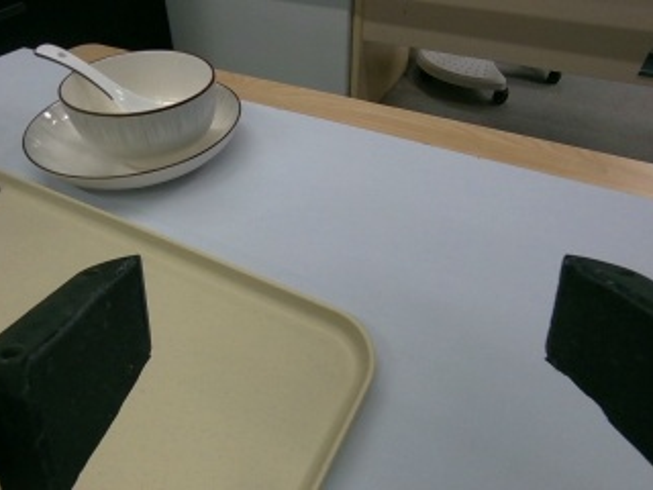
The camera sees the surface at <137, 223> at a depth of 31.5 cm.
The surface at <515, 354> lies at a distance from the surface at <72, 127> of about 40.3 cm.
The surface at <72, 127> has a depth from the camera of 39.5 cm.
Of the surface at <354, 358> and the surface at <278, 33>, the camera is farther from the surface at <278, 33>.
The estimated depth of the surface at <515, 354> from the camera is 24.2 cm.
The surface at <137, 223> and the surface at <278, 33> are 134.2 cm apart.
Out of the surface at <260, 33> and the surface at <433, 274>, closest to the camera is the surface at <433, 274>.
